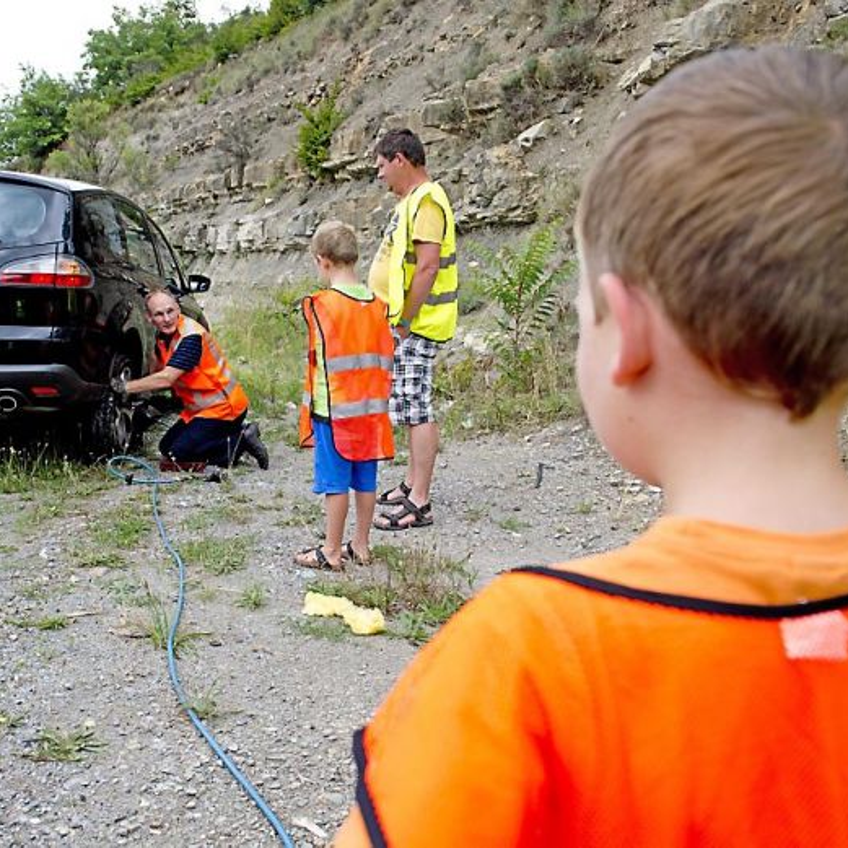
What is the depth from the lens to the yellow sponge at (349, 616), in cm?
436.3
